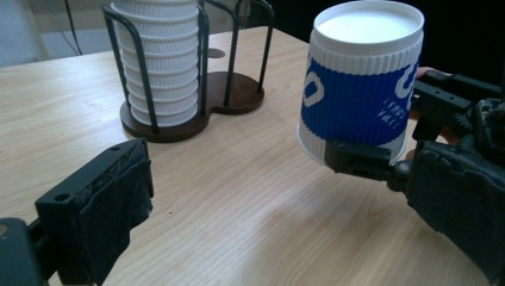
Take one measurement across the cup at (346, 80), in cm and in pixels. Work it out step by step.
Actual span ≈ 6.7 cm
Endpoints: (306, 75), (412, 89)
Span in pixels = sqrt((412 - 306)^2 + (89 - 75)^2) = 107 px
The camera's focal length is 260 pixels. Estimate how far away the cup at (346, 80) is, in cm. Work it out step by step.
Distance from the camera = focal length * actual span / span in pixels = 260 * 6.7 / 107 = 16.3 cm
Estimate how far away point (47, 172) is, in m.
0.241
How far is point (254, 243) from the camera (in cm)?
21.6
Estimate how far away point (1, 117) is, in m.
0.287
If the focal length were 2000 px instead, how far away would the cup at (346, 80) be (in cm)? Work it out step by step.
Distance from the camera = focal length * actual span / span in pixels = 2000 * 6.7 / 107 = 125.2 cm
